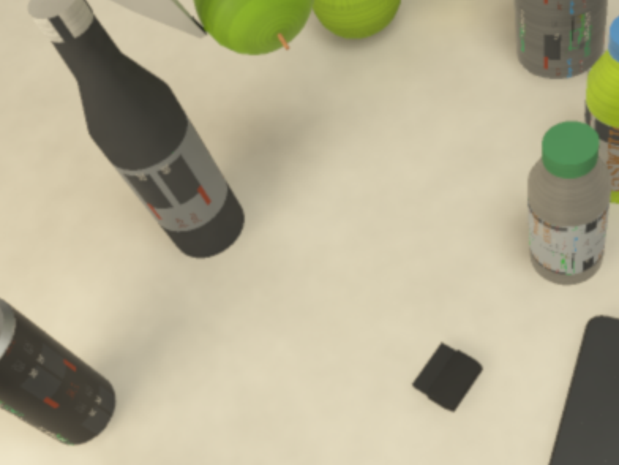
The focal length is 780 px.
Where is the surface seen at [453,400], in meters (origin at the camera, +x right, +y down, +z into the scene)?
(0.090, 0.104, 0.479)

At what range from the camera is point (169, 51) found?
29.01 inches

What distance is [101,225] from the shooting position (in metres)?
0.645

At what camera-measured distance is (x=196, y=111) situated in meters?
0.686

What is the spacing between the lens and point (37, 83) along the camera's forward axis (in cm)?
76.3

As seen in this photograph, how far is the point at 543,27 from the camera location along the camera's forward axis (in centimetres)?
55.7

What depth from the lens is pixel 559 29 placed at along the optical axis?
553 mm

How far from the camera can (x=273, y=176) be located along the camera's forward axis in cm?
62.4

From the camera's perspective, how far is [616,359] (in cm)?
46.8

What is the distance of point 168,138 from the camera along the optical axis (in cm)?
49.7
